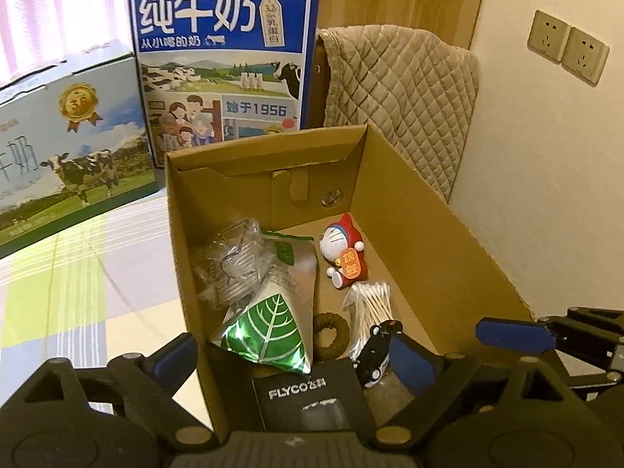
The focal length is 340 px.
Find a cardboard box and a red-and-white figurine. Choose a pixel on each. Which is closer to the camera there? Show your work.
Cardboard box: at (445, 280), depth ≈ 28.7 cm
Red-and-white figurine: at (340, 243), depth ≈ 35.0 cm
Comparison: 28.7 < 35.0
Closer to the camera: cardboard box
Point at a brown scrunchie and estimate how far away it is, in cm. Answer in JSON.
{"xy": [335, 322], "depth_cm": 32.3}
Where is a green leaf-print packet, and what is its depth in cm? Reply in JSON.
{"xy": [272, 330], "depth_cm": 26.0}
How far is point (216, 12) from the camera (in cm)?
30.4
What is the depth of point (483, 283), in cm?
23.9
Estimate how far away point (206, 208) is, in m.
0.352
